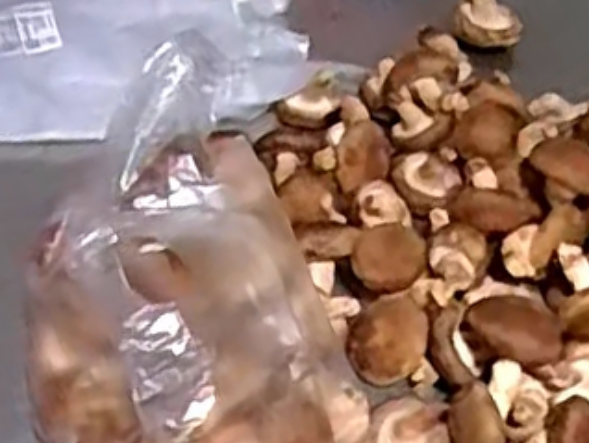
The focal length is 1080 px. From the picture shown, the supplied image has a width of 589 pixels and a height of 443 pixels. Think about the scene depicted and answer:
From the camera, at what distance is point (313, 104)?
0.84 m

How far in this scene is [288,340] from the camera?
23.77 inches

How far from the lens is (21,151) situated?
81.5 cm

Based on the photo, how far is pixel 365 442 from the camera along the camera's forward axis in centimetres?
60.9

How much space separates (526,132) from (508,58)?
168mm

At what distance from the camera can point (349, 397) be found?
0.61 m

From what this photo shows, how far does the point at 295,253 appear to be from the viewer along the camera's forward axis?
687 mm

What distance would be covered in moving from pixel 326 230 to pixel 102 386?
7.43 inches

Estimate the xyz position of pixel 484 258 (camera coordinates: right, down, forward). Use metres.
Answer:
(0.121, 0.024, 0.688)

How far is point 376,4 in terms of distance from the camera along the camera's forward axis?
915mm

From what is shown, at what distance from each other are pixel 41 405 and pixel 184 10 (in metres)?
0.42

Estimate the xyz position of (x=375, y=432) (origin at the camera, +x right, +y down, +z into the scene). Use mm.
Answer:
(46, 121, 618)

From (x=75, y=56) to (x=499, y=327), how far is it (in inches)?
17.14

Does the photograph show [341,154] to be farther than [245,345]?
Yes

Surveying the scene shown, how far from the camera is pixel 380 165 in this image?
0.76 m

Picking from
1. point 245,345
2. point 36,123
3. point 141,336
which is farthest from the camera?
point 36,123

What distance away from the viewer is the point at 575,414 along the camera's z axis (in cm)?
60.0

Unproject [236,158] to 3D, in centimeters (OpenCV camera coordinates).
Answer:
(-3.9, -4.3, 73.1)

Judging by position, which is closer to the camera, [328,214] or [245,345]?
[245,345]

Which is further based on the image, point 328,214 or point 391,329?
point 328,214

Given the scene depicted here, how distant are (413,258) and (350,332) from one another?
62 mm

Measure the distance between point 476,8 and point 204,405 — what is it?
51.9cm

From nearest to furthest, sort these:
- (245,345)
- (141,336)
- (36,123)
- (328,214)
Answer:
(141,336) → (245,345) → (328,214) → (36,123)
